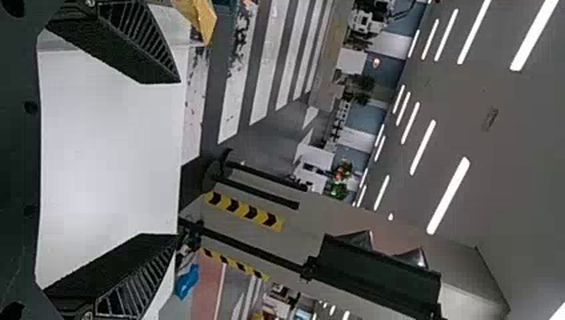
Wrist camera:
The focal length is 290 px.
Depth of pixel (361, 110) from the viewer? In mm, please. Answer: 14822mm
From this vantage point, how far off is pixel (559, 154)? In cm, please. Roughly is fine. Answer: 227cm
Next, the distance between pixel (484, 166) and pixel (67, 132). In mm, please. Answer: 3937mm
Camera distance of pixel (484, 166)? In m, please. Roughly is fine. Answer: 3.32m
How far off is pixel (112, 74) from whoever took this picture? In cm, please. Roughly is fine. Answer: 44cm
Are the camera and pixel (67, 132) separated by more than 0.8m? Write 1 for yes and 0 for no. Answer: 0
